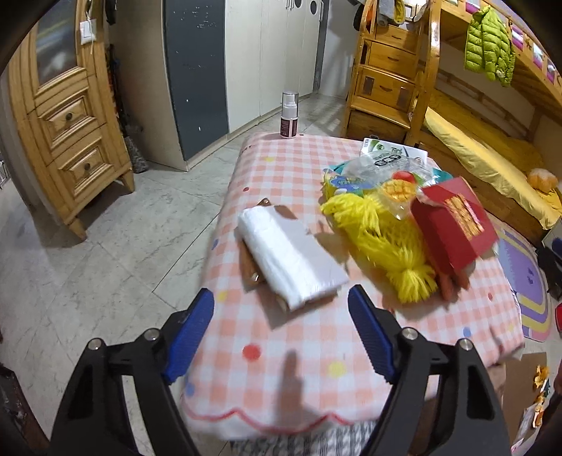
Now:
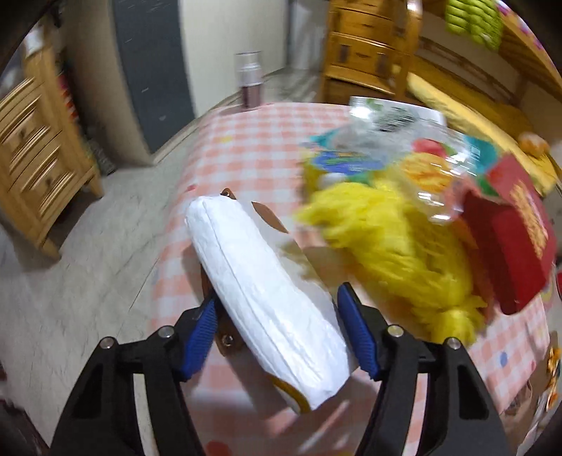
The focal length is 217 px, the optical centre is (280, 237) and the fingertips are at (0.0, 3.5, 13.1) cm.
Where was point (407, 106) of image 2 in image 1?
[402, 147]
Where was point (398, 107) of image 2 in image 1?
[394, 147]
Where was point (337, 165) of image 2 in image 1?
[344, 185]
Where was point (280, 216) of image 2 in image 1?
[306, 213]
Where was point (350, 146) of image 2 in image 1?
[355, 173]
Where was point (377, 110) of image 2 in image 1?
[378, 149]
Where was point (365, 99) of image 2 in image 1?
[372, 140]
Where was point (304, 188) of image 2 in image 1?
[323, 198]
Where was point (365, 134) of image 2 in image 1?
[366, 166]
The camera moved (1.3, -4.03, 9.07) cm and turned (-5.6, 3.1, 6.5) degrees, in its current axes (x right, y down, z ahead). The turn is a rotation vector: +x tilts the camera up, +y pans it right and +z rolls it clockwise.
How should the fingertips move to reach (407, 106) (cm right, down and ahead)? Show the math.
In image 1: (402, 147)
Lens distortion: too large to triangulate
Estimated depth ≈ 17.5 cm
Right of the camera ≈ 14.0 cm
Down from the camera ≈ -14.4 cm
From the fingertips = (right, down, depth) − fingertips = (14.0, -14.4, 17.5) − (0.0, 3.5, 13.1) = (14.0, -17.9, 4.4) cm
Would the fingertips close on that exact spot? no
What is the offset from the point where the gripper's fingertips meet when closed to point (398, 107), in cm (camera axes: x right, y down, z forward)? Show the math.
In image 1: (394, 147)
Lens distortion: too large to triangulate
Estimated depth ≈ 18.0 cm
Right of the camera ≈ 13.0 cm
Down from the camera ≈ -14.2 cm
From the fingertips = (right, down, depth) − fingertips = (13.0, -14.2, 18.0) − (0.0, 3.5, 13.1) = (13.0, -17.7, 4.9) cm
Would the fingertips close on that exact spot? no
